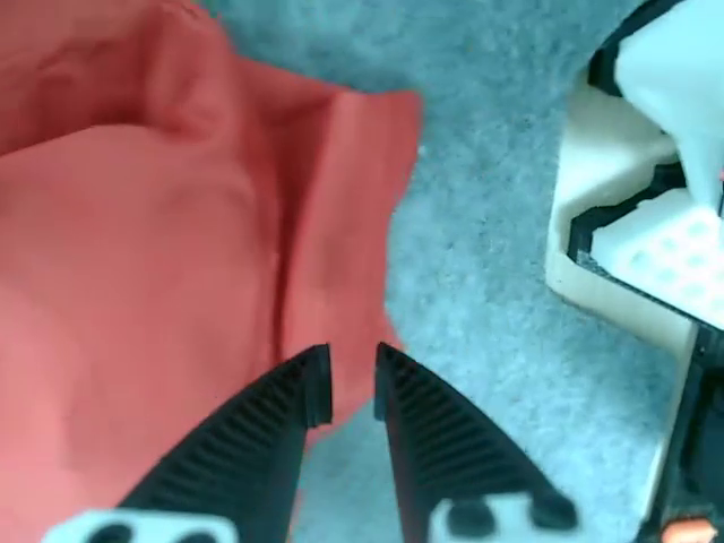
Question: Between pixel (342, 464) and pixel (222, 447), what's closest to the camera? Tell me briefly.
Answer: Pixel (222, 447) is closest.

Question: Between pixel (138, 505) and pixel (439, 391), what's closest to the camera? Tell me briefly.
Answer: Pixel (138, 505) is closest.

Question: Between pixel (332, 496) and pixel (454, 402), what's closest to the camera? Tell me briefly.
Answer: Pixel (454, 402) is closest.

